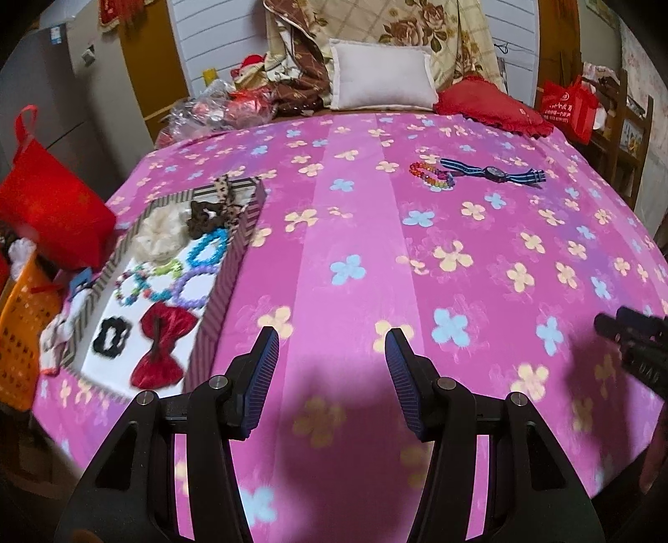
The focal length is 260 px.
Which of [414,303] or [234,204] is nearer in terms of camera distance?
[414,303]

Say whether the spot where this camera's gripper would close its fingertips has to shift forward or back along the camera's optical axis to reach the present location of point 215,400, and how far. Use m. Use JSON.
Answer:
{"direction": "back", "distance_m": 0.063}

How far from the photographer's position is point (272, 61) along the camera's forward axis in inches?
29.33

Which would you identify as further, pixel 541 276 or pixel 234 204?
pixel 234 204

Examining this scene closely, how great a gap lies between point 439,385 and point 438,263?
8.08 inches

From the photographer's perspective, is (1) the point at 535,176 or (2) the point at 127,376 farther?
(1) the point at 535,176

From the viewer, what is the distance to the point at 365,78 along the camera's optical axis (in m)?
0.741

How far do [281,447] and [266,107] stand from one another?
0.971 meters

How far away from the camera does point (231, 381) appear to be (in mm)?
78

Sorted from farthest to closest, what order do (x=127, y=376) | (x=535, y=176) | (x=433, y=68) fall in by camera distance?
(x=433, y=68) → (x=535, y=176) → (x=127, y=376)

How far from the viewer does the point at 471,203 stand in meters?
0.320

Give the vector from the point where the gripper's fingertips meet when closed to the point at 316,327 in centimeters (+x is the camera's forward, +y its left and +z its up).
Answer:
(9.6, 1.2, -1.4)

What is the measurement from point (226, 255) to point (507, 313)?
28.9cm

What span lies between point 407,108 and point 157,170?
0.838 meters

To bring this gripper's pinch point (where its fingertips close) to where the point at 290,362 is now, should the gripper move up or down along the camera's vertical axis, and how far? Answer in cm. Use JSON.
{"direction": "down", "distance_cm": 4.1}

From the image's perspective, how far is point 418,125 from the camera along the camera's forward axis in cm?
54.0

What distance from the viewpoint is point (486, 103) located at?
0.573 m

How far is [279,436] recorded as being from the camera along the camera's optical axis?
0.166 metres

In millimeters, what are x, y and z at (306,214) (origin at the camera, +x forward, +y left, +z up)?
(335, 31, 78)

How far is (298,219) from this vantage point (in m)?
0.329

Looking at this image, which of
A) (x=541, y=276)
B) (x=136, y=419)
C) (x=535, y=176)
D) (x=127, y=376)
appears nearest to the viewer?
(x=136, y=419)

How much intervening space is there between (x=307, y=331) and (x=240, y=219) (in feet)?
0.508

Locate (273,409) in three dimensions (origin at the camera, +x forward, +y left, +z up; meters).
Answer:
(0.181, 0.045, -0.108)

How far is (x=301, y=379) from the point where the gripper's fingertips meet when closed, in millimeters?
86

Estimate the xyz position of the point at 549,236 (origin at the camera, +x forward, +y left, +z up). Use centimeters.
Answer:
(26.4, -31.1, 5.2)

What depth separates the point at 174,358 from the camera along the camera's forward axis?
20.8cm

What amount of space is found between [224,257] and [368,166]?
288 mm
